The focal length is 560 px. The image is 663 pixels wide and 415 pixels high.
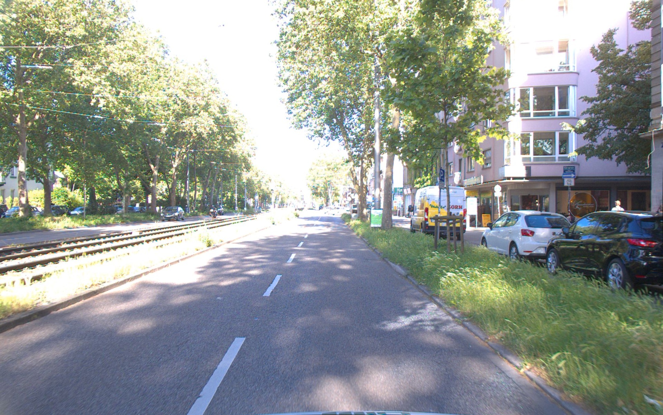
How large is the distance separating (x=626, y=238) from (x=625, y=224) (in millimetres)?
305

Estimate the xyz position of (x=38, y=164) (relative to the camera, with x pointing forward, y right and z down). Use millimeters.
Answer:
(45391, -24335, -3086)

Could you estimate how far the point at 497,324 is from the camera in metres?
6.58

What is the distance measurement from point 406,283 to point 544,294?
11.9ft

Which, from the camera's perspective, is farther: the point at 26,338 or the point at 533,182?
the point at 533,182

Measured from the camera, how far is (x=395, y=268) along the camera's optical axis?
13.9 m

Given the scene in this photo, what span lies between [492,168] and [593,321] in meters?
37.5

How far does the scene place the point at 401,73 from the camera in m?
15.0

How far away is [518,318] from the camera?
21.0 ft

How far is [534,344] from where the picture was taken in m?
5.59

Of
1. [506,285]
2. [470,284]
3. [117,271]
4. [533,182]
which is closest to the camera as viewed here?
[506,285]

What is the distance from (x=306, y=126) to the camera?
1915 inches

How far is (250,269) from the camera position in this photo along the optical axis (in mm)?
13200

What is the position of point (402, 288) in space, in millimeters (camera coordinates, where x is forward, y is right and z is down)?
(10338, 1207, 1496)

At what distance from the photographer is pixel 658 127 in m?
21.6

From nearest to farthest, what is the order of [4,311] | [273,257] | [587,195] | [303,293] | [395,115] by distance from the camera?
[4,311] < [303,293] < [273,257] < [395,115] < [587,195]

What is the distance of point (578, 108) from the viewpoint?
119 ft

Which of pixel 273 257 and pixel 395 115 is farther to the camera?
pixel 395 115

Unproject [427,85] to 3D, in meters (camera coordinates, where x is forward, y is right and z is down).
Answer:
(13.64, 2.21, -2.77)

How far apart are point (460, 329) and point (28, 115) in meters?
42.7

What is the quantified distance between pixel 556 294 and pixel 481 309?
1410 millimetres

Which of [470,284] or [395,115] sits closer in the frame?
[470,284]

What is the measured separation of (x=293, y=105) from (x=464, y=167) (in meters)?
17.2
